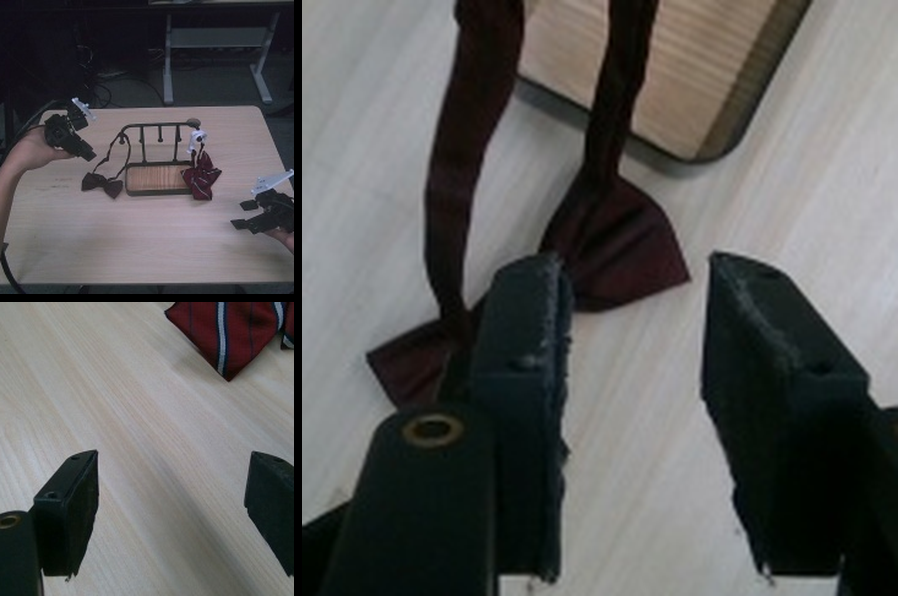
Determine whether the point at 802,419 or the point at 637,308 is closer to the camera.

point at 802,419

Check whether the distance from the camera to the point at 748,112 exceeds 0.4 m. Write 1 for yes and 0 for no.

0

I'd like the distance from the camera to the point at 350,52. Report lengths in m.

0.278

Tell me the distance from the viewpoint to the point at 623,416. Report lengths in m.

0.279

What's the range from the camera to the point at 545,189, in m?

0.280

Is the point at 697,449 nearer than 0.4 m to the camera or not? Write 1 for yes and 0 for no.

1

